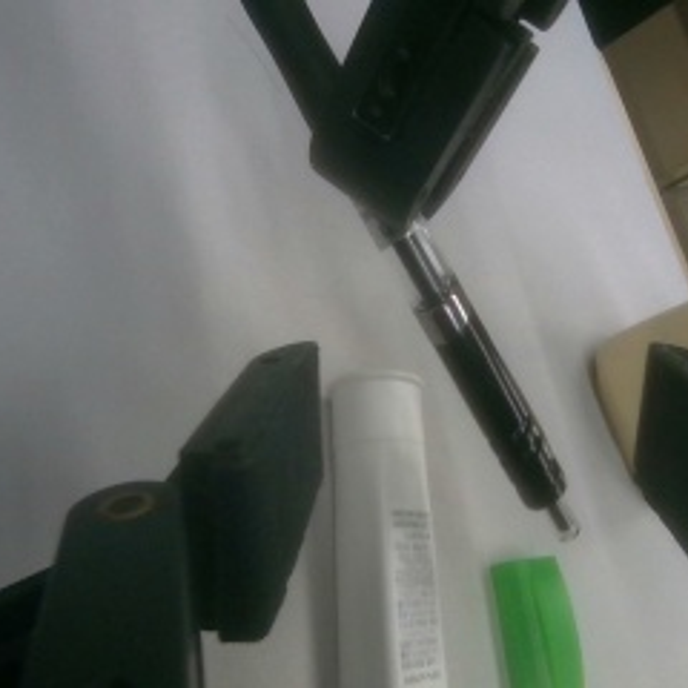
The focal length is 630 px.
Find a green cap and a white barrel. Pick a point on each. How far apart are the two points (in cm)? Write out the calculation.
Green cap: pixel (540, 623), depth ≈ 18.8 cm
White barrel: pixel (385, 531), depth ≈ 14.8 cm
Gap in the image plane ≈ 6.0 cm
Depth gap = 18.8 - 14.8 = 4.0 cm
Distance = sqrt(gap in the image plane^2 + depth gap^2) = sqrt(6.0^2 + 4.0^2) = 7.2 cm
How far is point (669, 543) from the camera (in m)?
0.299
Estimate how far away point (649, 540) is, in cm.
28.5
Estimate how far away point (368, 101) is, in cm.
10.6
